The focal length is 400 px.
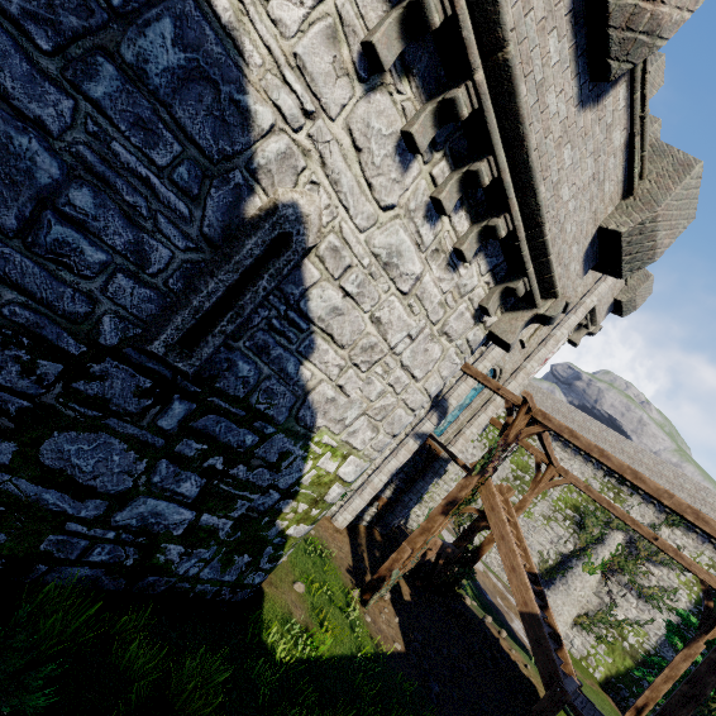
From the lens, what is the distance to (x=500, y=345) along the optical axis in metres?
8.20

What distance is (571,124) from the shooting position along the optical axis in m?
5.79

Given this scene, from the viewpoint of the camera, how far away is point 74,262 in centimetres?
362

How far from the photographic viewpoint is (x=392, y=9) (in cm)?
413

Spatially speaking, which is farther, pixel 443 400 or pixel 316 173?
pixel 443 400

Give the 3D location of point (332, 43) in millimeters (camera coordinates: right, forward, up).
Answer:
(-259, 4004, 3086)

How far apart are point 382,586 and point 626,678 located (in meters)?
28.6

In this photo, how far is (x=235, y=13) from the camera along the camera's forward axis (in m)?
3.46

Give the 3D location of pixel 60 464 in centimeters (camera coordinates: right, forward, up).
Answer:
(-335, 442, -121)

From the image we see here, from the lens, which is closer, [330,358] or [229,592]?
[330,358]

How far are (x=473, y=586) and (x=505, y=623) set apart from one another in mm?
2439

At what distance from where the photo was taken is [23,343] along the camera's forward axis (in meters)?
3.68

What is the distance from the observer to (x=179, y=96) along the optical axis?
3.50 metres

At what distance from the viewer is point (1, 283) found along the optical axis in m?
3.39

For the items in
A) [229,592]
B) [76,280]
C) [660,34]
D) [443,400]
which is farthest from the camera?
[443,400]

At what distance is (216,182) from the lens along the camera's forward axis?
157 inches

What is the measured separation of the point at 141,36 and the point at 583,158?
6.05 meters

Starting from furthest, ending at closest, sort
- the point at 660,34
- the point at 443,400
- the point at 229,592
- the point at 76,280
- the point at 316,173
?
1. the point at 443,400
2. the point at 229,592
3. the point at 660,34
4. the point at 316,173
5. the point at 76,280

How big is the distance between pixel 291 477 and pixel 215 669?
118 inches

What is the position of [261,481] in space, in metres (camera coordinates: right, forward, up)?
(-1.56, 6.42, -1.98)

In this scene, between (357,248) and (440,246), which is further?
(440,246)

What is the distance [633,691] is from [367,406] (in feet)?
117

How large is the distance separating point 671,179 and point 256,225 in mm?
7449
